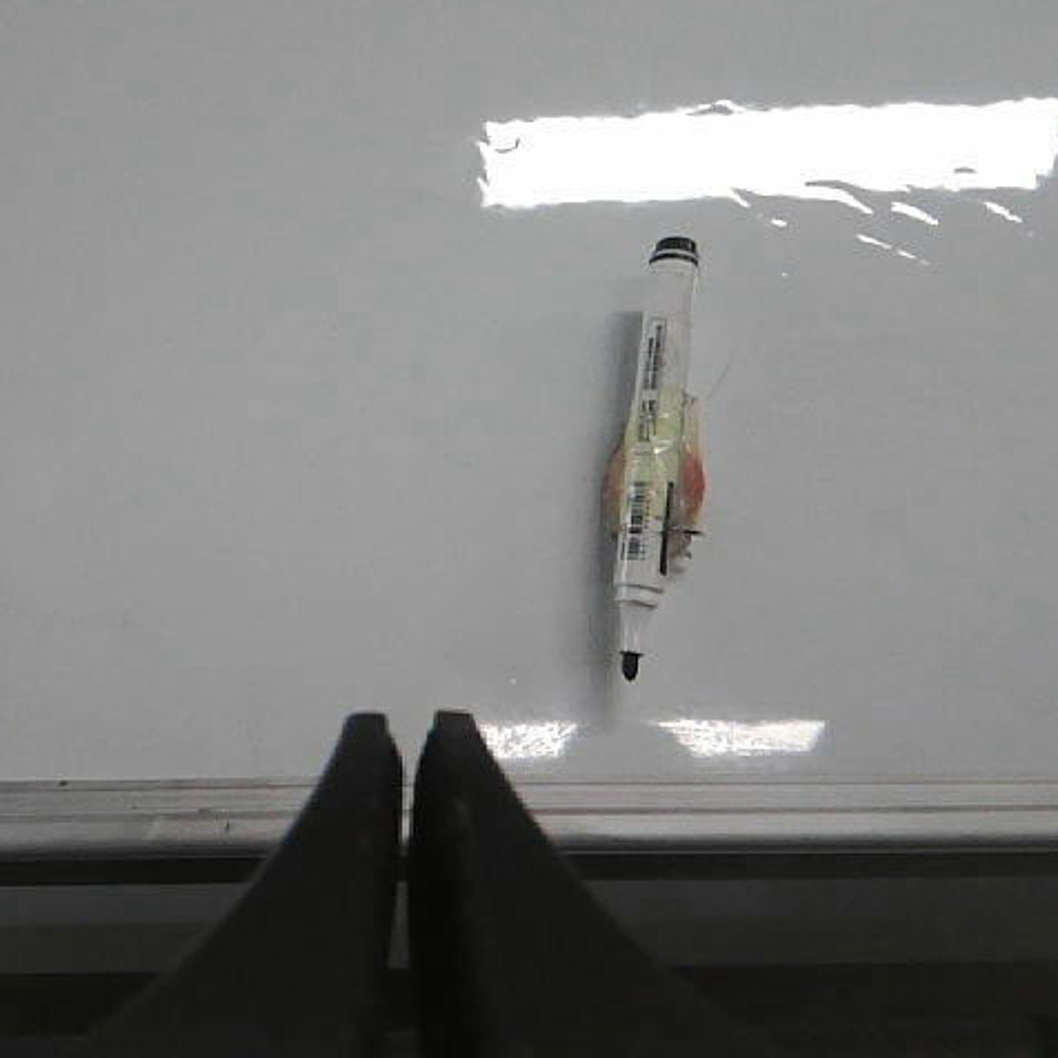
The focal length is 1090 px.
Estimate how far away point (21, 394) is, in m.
0.354
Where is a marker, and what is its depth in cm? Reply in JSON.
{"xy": [654, 447], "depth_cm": 32.6}
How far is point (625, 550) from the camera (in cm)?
32.0
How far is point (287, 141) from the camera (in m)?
0.383
